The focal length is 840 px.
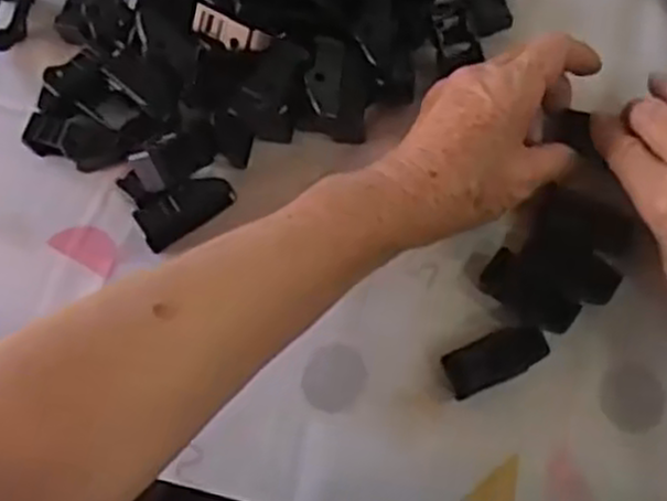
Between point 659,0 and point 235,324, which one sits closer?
point 235,324

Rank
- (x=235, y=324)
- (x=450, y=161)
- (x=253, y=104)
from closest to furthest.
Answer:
1. (x=235, y=324)
2. (x=450, y=161)
3. (x=253, y=104)

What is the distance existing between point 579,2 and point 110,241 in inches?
11.73

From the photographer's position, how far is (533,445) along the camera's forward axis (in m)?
0.397

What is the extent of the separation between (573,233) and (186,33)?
23.0cm

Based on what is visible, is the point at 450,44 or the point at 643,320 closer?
the point at 643,320

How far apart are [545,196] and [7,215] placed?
28.1 cm

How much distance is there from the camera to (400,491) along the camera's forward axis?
40.4 cm

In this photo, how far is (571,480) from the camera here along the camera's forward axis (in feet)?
1.296

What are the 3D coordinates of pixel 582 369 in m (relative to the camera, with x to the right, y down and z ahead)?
(0.122, 0.058, 0.402)

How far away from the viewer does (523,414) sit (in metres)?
0.399

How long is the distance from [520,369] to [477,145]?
109 millimetres

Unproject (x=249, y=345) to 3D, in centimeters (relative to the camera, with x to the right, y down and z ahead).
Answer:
(-3.2, 3.7, 34.1)

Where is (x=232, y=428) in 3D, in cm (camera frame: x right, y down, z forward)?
(-4.7, 8.5, 41.9)

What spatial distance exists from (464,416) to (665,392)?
0.326 feet

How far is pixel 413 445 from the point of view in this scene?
0.405 meters

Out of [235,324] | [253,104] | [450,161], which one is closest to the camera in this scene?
[235,324]

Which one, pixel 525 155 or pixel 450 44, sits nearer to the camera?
pixel 525 155

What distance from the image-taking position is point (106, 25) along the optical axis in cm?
46.9

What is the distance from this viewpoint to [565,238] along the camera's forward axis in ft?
1.389

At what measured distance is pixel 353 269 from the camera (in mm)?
370

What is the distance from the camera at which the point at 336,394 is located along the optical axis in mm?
413

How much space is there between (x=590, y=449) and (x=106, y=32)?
13.22 inches
